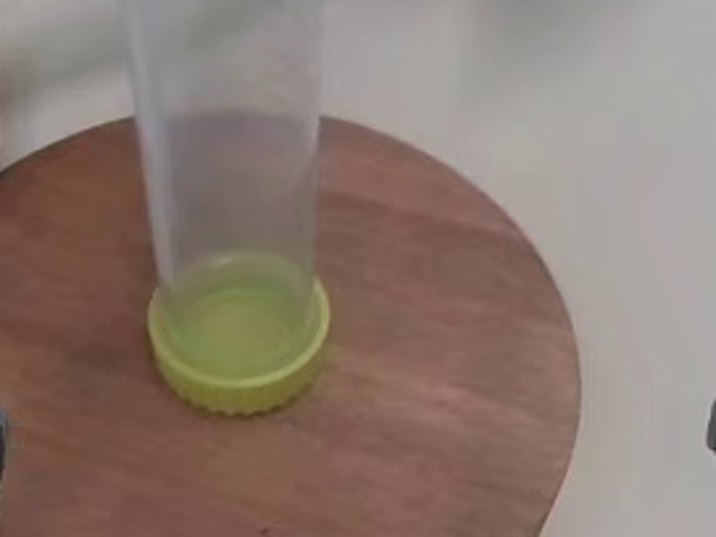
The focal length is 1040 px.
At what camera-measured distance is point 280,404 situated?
200 mm

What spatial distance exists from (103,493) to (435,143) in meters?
0.124

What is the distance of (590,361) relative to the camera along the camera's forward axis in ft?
0.730

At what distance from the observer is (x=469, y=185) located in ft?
0.791

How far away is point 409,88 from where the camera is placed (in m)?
0.274

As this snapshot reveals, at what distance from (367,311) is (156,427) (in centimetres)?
5.0

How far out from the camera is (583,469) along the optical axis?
205mm

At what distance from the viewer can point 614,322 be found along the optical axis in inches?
9.05

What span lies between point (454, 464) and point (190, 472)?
0.049 m

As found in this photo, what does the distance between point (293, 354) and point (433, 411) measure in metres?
0.029

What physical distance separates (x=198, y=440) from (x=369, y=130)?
9.2 centimetres

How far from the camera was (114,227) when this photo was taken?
0.736ft

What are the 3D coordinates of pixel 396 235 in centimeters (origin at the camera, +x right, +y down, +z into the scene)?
(0.8, -0.7, 23.0)

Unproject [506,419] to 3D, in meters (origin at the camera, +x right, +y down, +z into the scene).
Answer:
(0.028, 0.029, 0.201)

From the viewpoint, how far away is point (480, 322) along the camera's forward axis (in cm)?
21.6

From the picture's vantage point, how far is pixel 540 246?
0.795 ft

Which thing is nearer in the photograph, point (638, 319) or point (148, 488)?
point (148, 488)

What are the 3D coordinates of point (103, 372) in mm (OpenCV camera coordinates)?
(-50, 21, 202)

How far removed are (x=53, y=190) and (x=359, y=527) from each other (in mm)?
104
